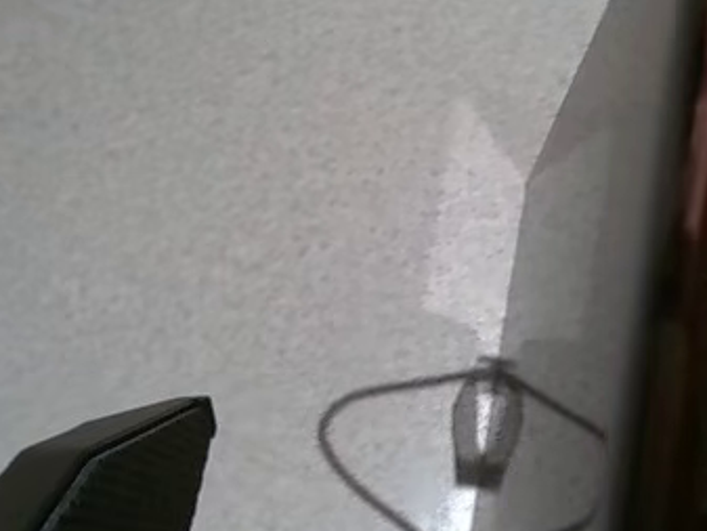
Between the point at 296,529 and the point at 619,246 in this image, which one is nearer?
the point at 619,246

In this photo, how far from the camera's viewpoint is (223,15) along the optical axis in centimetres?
65.2

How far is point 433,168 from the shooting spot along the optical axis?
1.924 ft

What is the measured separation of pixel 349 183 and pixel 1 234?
0.264 meters

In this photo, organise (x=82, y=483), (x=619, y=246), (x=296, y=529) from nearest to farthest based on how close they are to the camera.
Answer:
(x=82, y=483)
(x=619, y=246)
(x=296, y=529)

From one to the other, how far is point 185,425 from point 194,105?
0.560 metres

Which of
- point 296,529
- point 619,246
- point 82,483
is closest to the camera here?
point 82,483

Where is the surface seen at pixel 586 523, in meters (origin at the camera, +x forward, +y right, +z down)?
(0.212, 0.063, 0.070)

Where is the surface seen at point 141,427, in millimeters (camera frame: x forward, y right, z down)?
(96, -24, 19)

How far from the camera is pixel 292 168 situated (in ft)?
2.003

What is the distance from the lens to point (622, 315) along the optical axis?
0.708 ft

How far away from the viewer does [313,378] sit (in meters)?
0.571

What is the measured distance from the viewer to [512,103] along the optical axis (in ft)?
1.914

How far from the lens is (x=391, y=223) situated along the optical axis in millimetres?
584

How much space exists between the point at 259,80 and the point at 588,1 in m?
0.245

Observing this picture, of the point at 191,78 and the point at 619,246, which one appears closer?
the point at 619,246

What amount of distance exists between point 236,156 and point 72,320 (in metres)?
0.167

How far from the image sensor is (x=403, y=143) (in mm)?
596

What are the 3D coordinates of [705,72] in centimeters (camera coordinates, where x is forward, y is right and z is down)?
(19.3, 8.4, -4.7)

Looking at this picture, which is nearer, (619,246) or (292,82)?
(619,246)

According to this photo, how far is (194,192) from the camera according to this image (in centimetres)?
62.4

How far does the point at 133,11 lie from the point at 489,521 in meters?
0.466

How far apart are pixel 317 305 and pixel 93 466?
498mm
